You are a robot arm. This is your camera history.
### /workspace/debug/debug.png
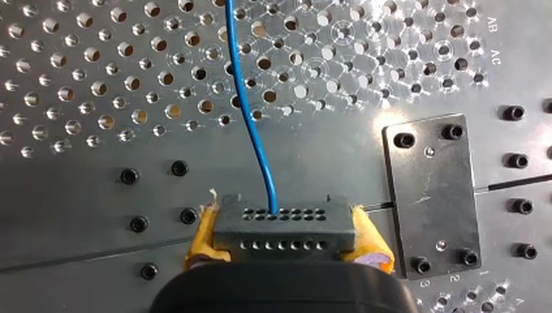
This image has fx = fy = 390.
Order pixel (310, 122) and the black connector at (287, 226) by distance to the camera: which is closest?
the black connector at (287, 226)
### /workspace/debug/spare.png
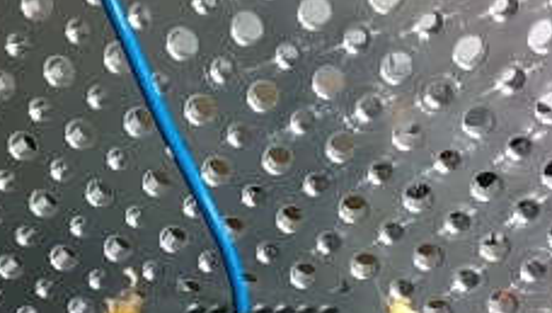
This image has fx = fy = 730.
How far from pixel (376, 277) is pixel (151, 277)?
7.6cm
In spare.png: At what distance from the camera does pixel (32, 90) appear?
22.8cm
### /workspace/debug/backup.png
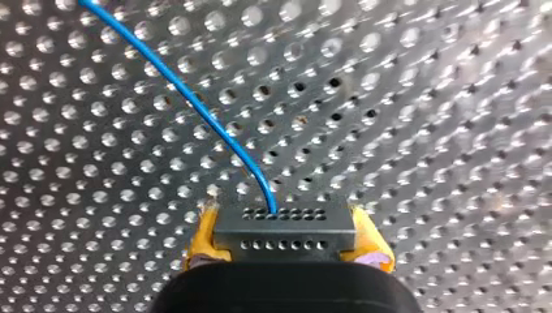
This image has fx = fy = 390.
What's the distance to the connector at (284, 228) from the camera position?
11.3cm
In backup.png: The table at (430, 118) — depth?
21.9cm
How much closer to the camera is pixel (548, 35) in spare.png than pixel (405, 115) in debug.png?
3.8cm
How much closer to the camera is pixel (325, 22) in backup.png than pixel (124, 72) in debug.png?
3.3cm
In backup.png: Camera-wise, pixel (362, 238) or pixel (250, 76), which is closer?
pixel (362, 238)
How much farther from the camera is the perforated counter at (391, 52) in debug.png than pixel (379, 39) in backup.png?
3.9cm
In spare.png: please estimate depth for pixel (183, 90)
22.3cm
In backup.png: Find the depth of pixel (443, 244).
25.5cm
